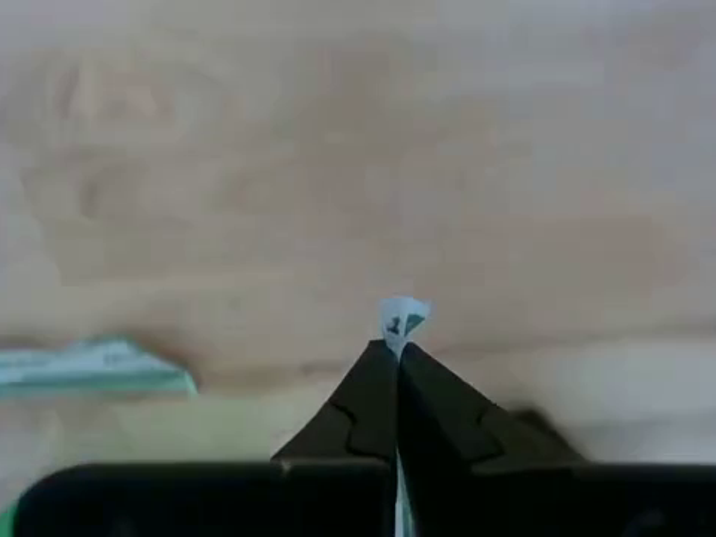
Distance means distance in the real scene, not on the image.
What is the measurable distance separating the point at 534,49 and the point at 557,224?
0.191ft

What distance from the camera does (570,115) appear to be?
15.4 cm

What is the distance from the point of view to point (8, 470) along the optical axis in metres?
0.214

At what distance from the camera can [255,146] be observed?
6.08 inches

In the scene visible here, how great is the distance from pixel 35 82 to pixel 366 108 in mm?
101

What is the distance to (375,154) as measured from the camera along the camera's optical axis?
156 mm

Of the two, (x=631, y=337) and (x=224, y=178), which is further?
(x=631, y=337)

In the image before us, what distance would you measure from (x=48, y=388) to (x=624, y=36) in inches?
9.33

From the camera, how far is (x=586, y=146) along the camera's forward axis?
15.9cm

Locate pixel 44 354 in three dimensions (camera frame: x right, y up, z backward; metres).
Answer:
(-0.123, -0.034, -0.184)

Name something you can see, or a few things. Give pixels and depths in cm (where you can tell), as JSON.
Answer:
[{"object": "grey-green strip", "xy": [75, 367], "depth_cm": 18.4}, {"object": "small white sachet", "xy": [402, 319]}]

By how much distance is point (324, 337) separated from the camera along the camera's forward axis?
0.614 feet

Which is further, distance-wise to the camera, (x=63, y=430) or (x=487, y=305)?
(x=63, y=430)

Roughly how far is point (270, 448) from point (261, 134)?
0.136m

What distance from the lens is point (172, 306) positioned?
17.9cm

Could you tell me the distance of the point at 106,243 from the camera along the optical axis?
0.548ft

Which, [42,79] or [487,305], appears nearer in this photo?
[42,79]

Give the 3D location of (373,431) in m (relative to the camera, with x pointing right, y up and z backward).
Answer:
(0.002, -0.022, -0.066)
